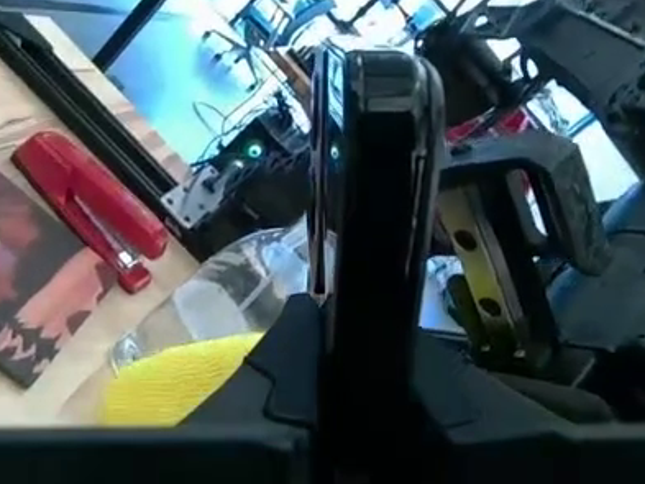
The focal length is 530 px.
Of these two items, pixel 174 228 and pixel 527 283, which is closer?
pixel 527 283

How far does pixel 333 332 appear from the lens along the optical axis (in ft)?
0.241

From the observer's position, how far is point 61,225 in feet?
1.655

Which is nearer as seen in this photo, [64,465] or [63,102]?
[64,465]

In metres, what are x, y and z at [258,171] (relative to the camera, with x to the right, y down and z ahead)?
(-0.076, -0.083, 0.619)

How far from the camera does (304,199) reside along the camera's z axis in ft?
2.025

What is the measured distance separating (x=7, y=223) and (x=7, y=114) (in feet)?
0.609

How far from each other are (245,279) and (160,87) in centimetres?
296.9

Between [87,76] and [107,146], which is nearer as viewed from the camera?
[107,146]

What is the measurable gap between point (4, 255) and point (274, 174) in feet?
0.965

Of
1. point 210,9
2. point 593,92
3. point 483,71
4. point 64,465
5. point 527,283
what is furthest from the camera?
point 210,9

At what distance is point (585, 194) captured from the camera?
5.18 inches

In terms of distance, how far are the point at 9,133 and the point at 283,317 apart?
0.579 metres

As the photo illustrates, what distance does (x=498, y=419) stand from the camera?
0.203ft

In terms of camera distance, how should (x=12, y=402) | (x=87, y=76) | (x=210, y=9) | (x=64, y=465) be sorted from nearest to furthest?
(x=64, y=465)
(x=12, y=402)
(x=87, y=76)
(x=210, y=9)

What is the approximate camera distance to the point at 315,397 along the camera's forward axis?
0.214 ft

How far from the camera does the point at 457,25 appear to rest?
42.7cm

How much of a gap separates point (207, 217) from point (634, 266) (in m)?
0.565

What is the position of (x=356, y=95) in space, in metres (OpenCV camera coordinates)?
(0.004, -0.018, 0.064)

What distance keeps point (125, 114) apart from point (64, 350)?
46.0cm

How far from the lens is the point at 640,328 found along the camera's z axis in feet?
0.498

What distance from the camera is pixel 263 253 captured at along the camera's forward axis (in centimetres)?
46.4

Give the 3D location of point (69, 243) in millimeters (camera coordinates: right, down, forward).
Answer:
(-243, 1, 498)
